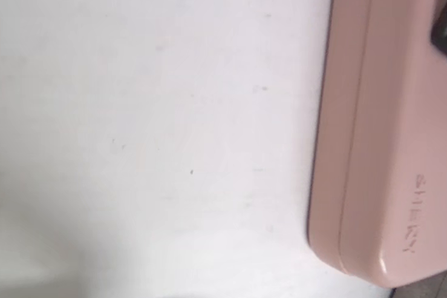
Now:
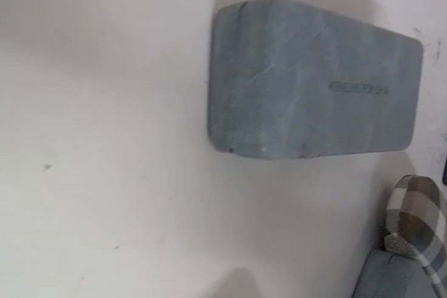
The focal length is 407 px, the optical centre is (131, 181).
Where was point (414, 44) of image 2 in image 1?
out of view
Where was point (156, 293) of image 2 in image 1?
out of view
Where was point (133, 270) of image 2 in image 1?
out of view
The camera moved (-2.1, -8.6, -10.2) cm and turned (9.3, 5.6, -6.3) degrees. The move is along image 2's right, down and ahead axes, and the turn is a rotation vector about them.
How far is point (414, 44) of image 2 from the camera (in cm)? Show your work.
Same point in image 1: out of view, so can't triangulate
Depth ≈ 25.0 cm
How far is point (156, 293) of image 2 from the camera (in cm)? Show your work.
Same point in image 1: out of view, so can't triangulate
Depth ≈ 19.8 cm
